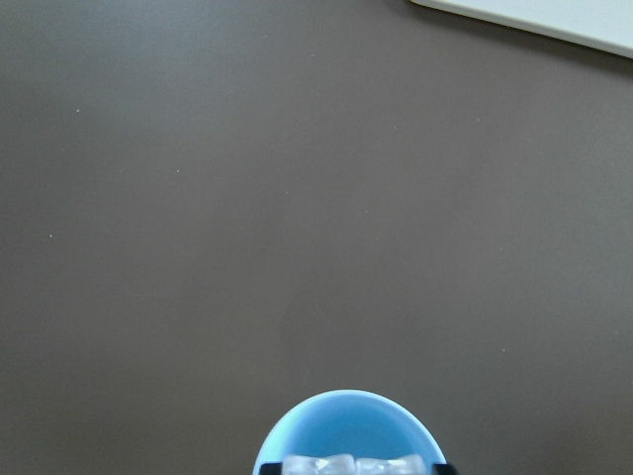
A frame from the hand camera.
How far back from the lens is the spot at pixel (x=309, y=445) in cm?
roughly 21.7cm
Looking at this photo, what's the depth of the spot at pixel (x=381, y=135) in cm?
roughly 32.6cm
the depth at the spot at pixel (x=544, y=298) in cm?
roughly 27.1cm
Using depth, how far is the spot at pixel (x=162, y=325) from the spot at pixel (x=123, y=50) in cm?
roughly 24.2cm
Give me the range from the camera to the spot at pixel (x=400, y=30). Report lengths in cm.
roughly 35.9cm
